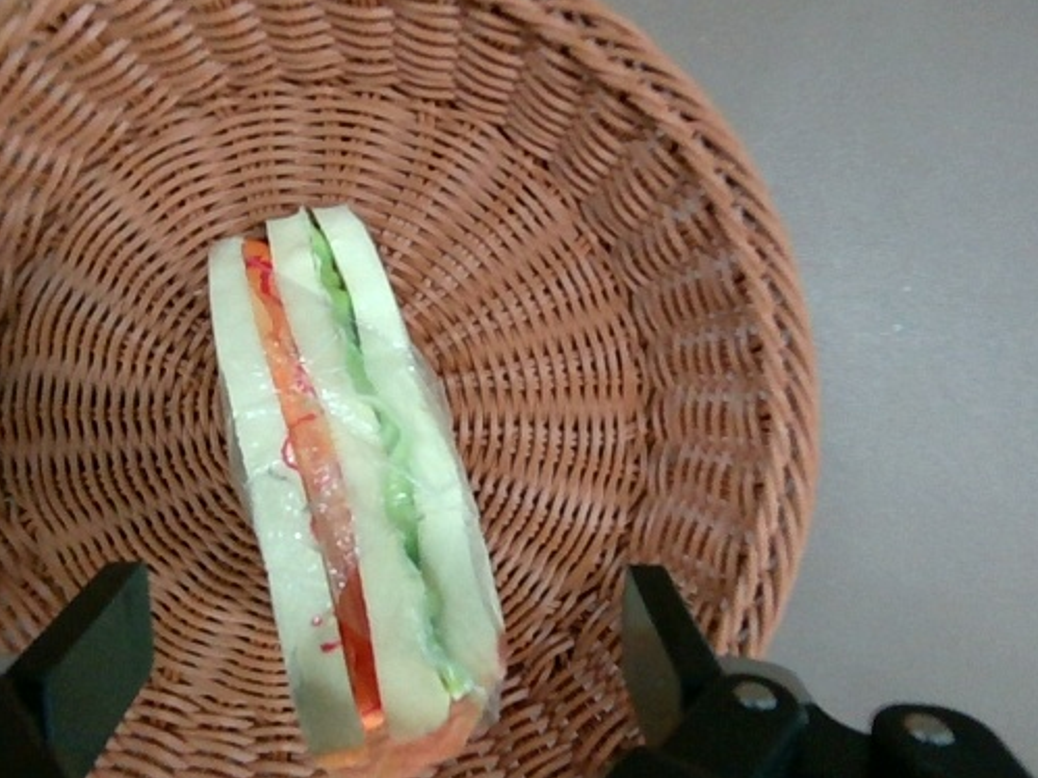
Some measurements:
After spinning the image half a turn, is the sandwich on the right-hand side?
Yes.
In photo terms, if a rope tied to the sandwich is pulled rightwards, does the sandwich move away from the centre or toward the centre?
Toward the centre.
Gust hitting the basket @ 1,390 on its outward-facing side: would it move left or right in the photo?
Right.
